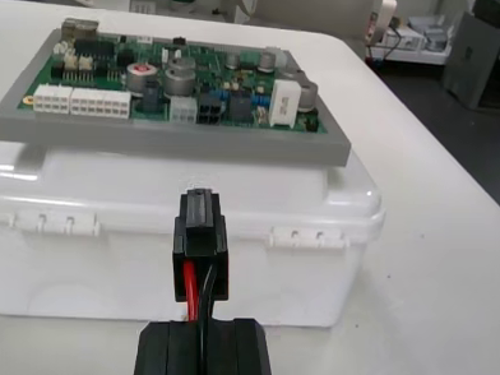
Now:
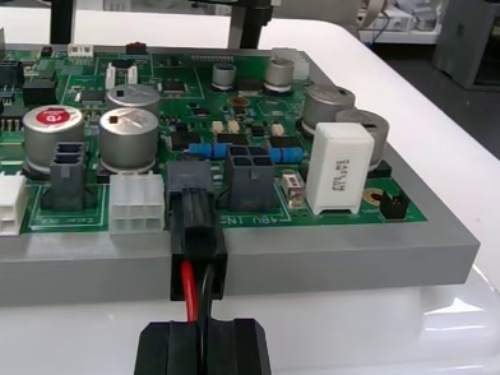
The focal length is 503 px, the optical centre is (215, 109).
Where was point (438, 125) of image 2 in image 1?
[406, 123]
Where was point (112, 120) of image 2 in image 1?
[171, 72]
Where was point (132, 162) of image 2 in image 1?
[180, 93]
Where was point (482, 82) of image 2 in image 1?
[487, 104]
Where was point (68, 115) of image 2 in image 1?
[149, 68]
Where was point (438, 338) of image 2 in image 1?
[335, 201]
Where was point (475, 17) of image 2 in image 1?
[483, 41]
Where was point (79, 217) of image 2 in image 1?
[155, 115]
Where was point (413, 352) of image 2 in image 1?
[321, 208]
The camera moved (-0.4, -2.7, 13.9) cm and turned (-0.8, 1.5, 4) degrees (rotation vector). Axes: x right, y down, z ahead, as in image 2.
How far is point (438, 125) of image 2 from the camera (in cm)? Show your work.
Match in image 1: (406, 123)
Lens distortion: small
Corrected for the turn = (406, 123) rotated by (0.8, -1.5, -4) degrees = (391, 103)
Parallax in x = 391 − 438 = -47 px
Pixels from centre = 391 − 215 = 176 px
Depth = (focal length × move right − pixels from centre × move ahead) / parallax = (503 × (-0.4) − 176 × 13.9) / (-47) = (-201.2 − 2446.4) / (-47) = -2647.6 / (-47) = 56.3 cm
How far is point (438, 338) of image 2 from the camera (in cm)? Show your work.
Match in image 1: (335, 201)
Lens distortion: small
Corrected for the turn = (335, 201) rotated by (0.8, -1.5, -4) degrees = (327, 185)
Parallax in y = 185 − 338 = -153 px
Pixels from centre = 185 − 109 = 76 px
Depth = (focal length × move down − pixels from centre × move ahead) / parallax = (503 × (-2.7) − 76 × 13.9) / (-153) = (-1358.1 − 1056.4) / (-153) = -2414.5 / (-153) = 15.8 cm
